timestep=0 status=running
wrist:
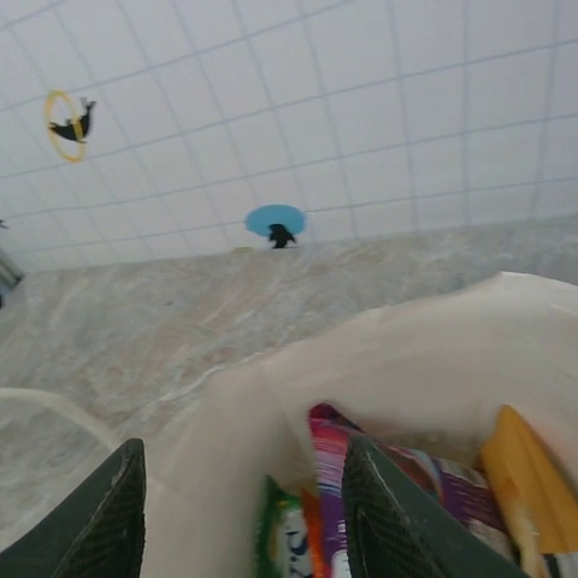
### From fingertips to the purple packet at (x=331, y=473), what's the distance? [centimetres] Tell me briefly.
About 15.2 cm from the purple packet at (x=331, y=473).

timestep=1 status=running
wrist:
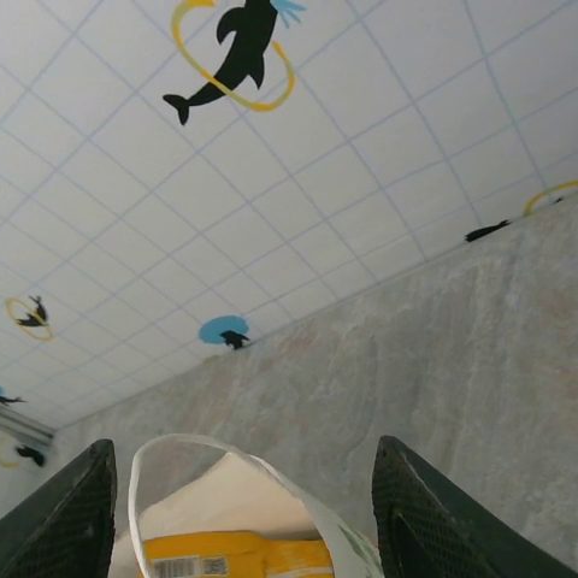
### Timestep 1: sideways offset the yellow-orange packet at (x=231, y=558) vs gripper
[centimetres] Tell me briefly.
My estimate is 0.6 cm to the left.

